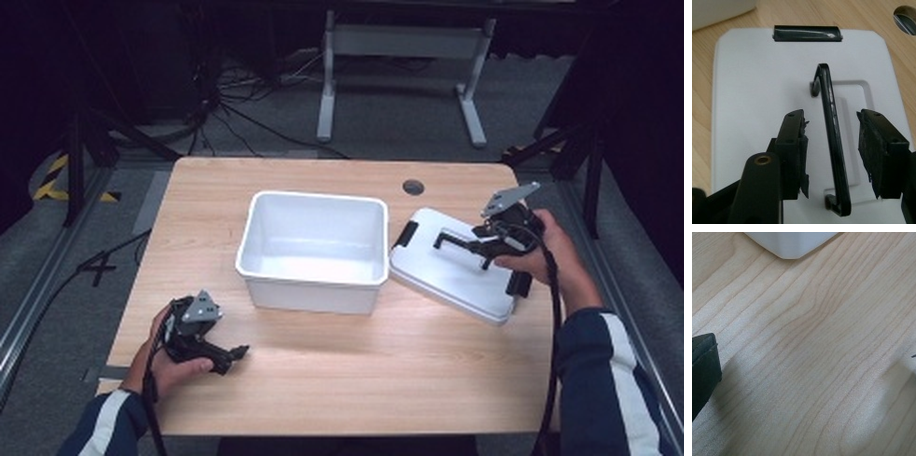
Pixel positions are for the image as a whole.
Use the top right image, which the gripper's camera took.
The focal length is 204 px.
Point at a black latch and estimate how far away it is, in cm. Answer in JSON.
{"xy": [807, 33], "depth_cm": 20.4}
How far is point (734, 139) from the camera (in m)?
0.16
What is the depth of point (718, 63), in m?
0.18
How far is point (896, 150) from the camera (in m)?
0.07
